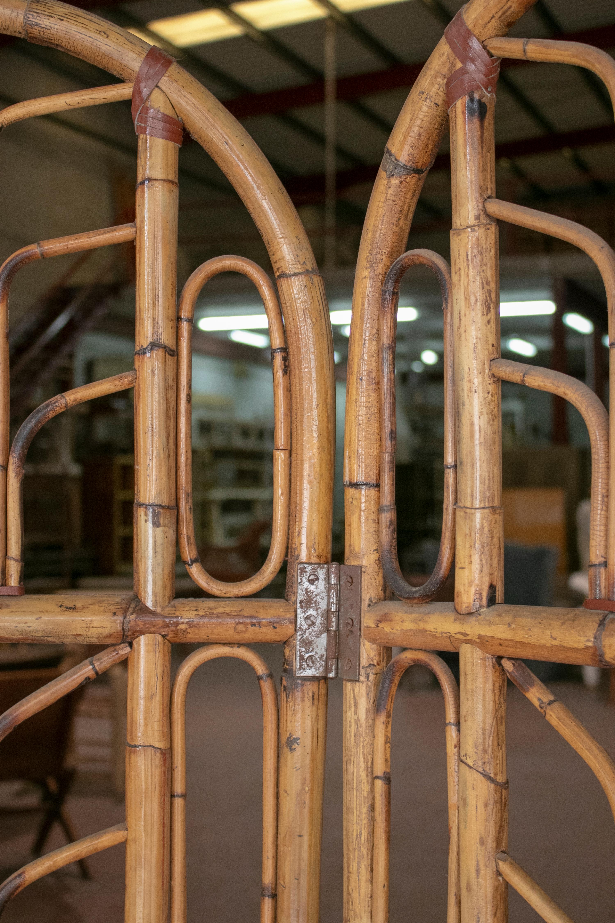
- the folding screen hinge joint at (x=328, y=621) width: 42 mm.
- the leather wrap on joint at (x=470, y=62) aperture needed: 32 mm.
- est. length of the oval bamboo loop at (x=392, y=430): 234 mm.
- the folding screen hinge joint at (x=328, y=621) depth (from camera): 806 mm.
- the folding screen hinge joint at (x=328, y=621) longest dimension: 76 mm.
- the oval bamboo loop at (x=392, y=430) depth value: 808 mm.
